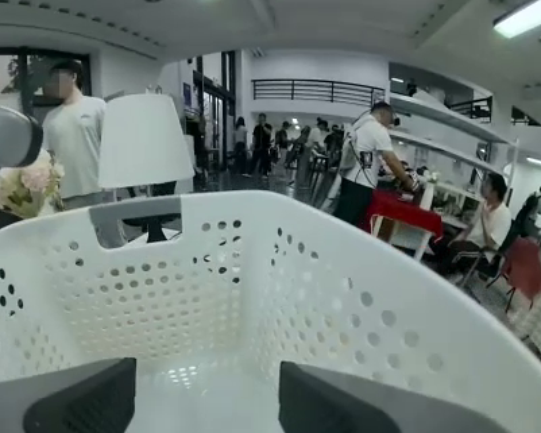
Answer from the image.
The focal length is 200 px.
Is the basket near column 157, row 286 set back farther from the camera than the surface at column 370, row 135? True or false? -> False
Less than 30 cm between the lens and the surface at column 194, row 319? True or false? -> True
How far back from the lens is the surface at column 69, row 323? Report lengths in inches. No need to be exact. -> ~4 in
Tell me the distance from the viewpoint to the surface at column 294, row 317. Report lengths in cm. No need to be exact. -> ~14 cm
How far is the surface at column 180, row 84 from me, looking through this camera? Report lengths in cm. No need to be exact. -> ~362 cm
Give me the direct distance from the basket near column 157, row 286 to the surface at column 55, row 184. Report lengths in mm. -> ~287 mm
